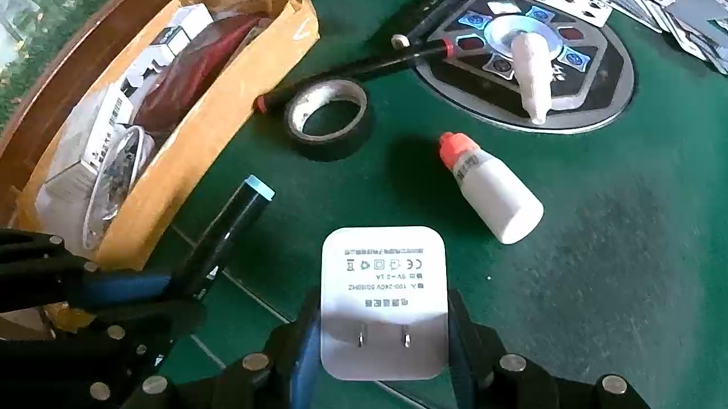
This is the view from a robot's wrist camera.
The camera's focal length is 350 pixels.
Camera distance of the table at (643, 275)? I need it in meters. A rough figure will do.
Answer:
0.15 meters
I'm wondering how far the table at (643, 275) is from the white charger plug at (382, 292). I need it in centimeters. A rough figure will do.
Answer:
15 centimeters
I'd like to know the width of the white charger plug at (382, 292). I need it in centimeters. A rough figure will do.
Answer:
4 centimeters
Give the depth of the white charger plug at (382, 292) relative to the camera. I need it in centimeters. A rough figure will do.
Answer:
11 centimeters
